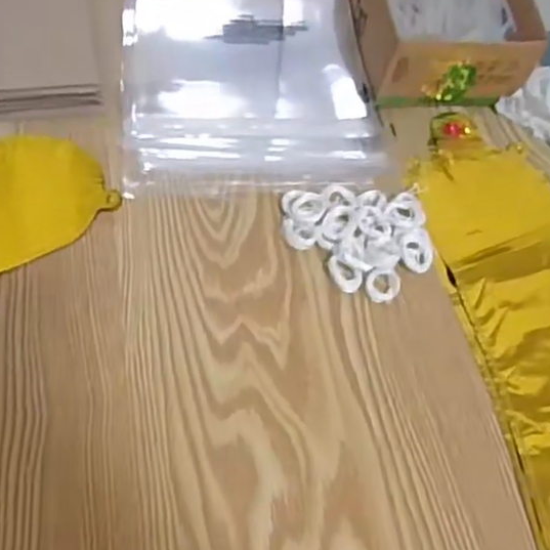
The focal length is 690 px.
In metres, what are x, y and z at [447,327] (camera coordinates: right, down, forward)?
(0.120, 0.037, 0.497)

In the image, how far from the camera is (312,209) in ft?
1.714

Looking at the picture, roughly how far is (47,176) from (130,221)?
7.7cm

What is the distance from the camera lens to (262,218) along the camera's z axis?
0.520m

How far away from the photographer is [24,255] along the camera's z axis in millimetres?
476

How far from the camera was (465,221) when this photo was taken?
54.6 centimetres

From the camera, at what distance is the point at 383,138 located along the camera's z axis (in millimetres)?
584

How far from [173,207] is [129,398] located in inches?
6.14

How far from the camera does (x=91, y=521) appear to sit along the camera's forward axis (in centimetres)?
38.9

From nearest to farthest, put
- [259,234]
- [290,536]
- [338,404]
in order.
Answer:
[290,536], [338,404], [259,234]

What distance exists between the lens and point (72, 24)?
0.589 m

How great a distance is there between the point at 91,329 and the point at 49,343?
2.9 centimetres

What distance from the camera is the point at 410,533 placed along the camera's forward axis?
417mm

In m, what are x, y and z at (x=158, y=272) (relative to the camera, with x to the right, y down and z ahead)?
(-0.084, -0.001, 0.486)

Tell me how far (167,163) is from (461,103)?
0.268 meters

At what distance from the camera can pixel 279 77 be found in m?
0.602

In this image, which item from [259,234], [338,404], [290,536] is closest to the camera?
[290,536]

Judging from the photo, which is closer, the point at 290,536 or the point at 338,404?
the point at 290,536

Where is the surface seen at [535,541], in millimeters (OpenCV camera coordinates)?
(153, 159, 425)

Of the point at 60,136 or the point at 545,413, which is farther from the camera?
the point at 60,136

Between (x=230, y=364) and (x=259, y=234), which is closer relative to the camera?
(x=230, y=364)

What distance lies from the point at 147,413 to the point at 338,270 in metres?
0.171

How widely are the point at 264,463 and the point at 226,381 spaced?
57 millimetres
